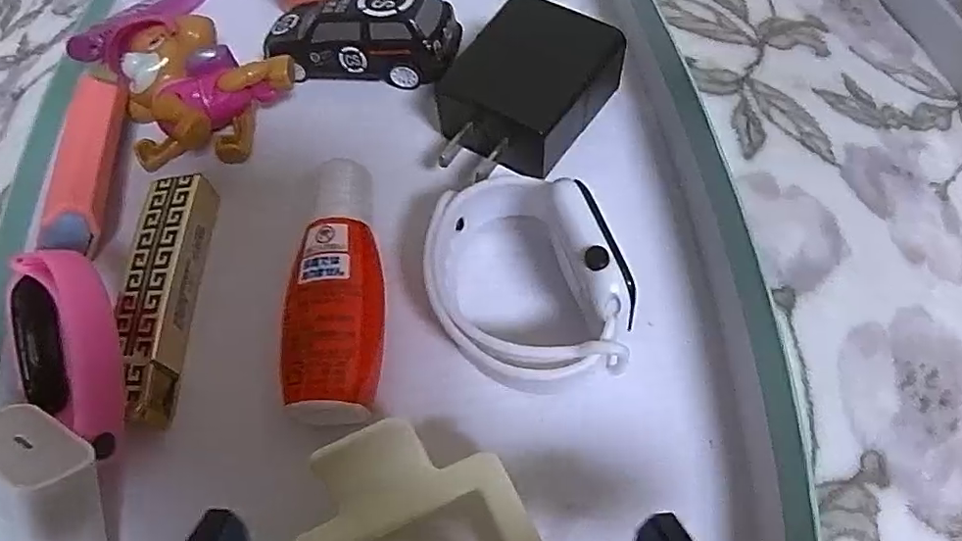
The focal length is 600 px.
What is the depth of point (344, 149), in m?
0.190
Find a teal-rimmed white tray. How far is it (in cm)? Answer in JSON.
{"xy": [686, 349], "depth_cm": 15.5}
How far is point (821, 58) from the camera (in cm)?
19.2
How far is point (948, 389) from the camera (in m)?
0.142
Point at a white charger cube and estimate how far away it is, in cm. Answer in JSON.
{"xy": [38, 512], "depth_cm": 11.7}
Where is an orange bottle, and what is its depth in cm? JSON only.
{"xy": [332, 320], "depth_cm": 14.8}
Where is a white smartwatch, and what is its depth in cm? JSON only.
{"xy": [533, 281], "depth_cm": 16.7}
